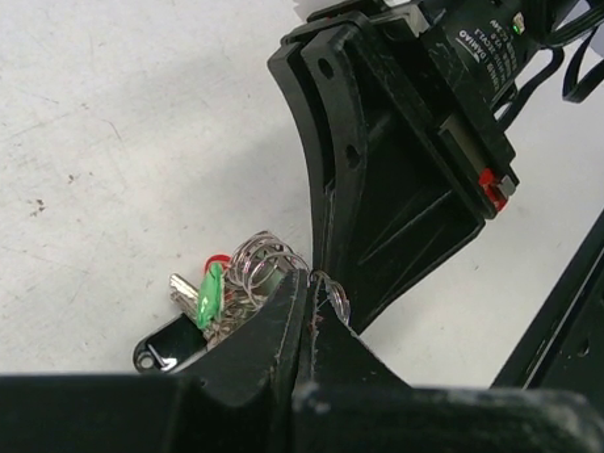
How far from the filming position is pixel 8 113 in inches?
12.67

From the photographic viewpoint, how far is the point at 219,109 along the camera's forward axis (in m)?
0.38

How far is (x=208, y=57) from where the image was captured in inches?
15.79

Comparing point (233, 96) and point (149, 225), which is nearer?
point (149, 225)

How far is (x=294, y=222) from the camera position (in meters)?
0.35

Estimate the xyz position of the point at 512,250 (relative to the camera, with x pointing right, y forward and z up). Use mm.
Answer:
(169, 406, -19)

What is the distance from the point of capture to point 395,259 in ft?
0.66

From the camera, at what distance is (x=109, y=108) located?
0.35 meters

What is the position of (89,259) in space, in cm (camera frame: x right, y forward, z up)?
(-11.8, 29.3, -1.8)

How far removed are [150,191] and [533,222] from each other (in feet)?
1.02

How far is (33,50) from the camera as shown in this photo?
0.35m

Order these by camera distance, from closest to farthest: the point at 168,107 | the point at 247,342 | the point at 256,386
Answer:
the point at 256,386 → the point at 247,342 → the point at 168,107

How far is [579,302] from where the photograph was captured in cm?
40.5

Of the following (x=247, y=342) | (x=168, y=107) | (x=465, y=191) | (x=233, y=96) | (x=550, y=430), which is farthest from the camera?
(x=233, y=96)

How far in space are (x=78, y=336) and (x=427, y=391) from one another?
27.2 cm

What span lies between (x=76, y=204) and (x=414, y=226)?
20.6cm

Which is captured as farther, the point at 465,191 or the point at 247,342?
the point at 465,191

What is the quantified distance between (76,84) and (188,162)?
0.09 metres

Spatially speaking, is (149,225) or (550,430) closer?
(550,430)

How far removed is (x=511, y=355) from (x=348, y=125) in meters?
0.25

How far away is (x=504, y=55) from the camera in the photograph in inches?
7.66

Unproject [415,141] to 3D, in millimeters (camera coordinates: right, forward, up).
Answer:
(41, 186, 31)

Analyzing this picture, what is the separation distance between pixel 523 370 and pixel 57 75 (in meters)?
0.38
